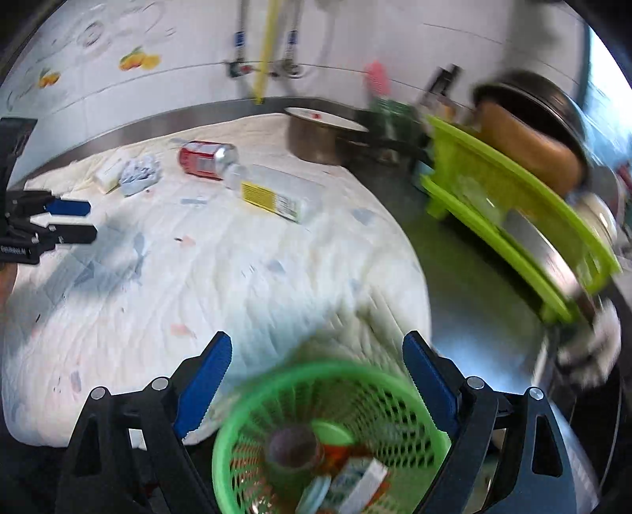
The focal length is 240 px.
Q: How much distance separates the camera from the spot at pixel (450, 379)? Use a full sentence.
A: The depth at the spot at pixel (450, 379) is 71 millimetres.
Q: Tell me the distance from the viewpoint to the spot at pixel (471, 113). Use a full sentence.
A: In this image, the depth of the spot at pixel (471, 113) is roughly 458 millimetres.
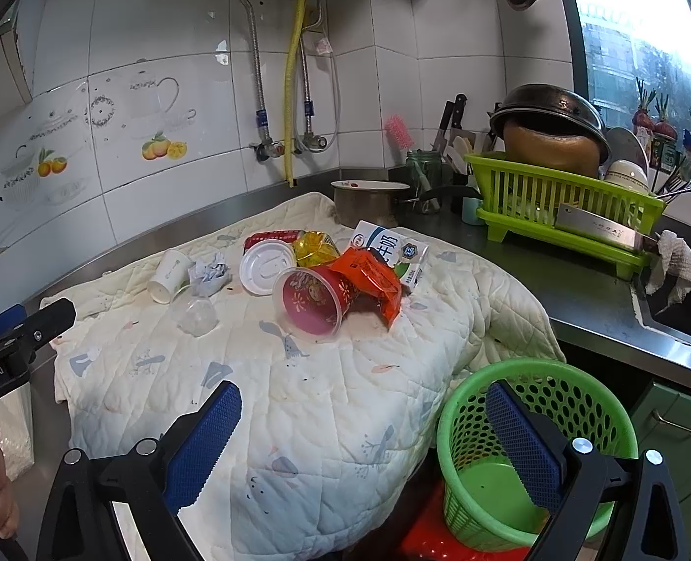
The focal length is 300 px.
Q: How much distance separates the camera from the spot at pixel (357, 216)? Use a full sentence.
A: The depth at the spot at pixel (357, 216) is 662 millimetres.
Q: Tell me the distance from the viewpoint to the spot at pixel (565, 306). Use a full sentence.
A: In this image, the depth of the spot at pixel (565, 306) is roughly 365 millimetres.
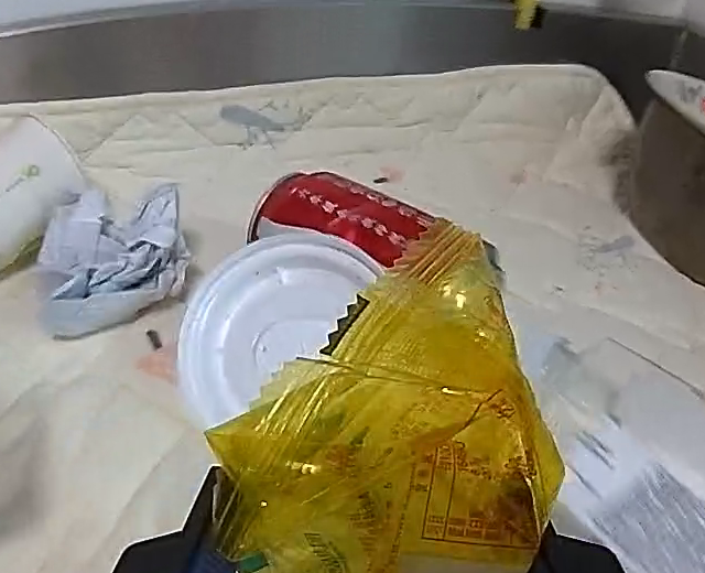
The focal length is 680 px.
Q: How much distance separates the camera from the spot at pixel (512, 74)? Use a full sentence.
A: The depth at the spot at pixel (512, 74) is 499 millimetres.
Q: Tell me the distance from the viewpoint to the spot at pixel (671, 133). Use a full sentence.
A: In this image, the depth of the spot at pixel (671, 133) is roughly 390 millimetres.
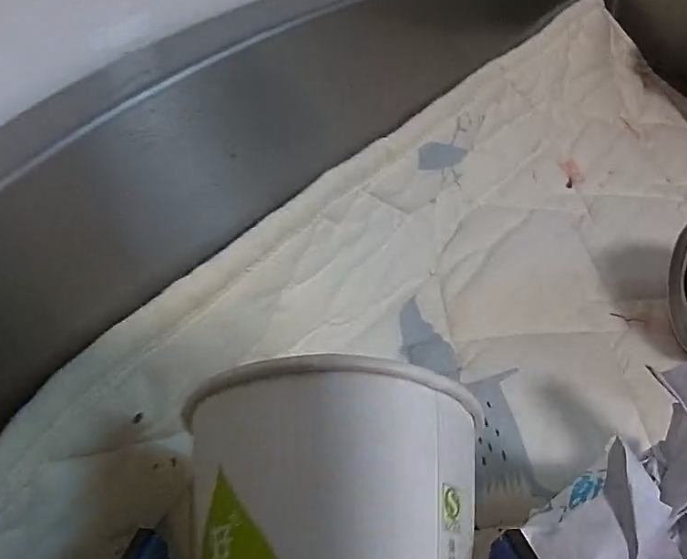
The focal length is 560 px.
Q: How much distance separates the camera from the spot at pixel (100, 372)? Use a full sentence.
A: The depth at the spot at pixel (100, 372) is 119 millimetres.
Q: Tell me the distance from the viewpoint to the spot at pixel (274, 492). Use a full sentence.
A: In this image, the depth of the spot at pixel (274, 492) is roughly 93 millimetres.
